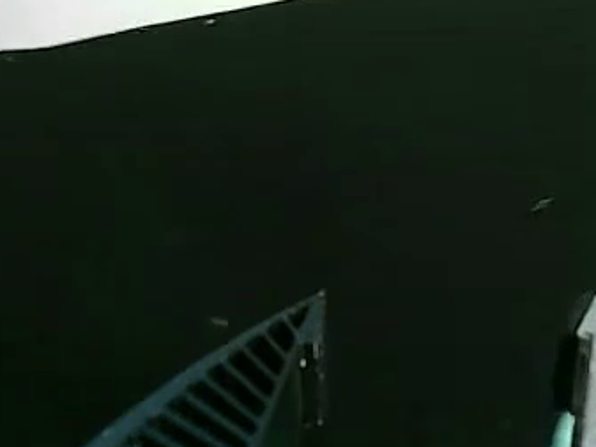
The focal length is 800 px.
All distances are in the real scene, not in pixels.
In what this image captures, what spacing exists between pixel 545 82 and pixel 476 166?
68mm

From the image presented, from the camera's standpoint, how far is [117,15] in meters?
0.492

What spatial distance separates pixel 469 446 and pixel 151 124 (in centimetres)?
22.7

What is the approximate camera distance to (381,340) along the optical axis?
0.366 meters

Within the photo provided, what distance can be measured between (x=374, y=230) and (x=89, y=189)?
0.471ft

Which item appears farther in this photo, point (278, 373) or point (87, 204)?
point (87, 204)

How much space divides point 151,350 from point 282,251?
74mm

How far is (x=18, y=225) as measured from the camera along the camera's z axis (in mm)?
408

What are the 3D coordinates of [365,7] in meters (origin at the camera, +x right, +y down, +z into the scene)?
(0.038, -0.124, 0.455)

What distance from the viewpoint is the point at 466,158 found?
40.5 cm

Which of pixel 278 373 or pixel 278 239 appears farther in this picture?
pixel 278 239

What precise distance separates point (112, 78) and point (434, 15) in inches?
7.14

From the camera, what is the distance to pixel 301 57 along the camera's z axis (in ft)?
1.450

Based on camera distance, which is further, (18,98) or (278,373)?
(18,98)

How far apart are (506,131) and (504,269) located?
0.079 metres

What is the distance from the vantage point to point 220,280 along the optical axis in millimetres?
386

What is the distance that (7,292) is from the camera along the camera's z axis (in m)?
0.392

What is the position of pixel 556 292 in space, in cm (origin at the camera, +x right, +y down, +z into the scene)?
(12.1, 3.3, 36.9)

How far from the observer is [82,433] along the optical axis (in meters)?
0.361

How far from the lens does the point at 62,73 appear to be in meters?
0.448

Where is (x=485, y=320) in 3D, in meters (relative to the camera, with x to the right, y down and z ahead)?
(0.086, 0.045, 0.365)
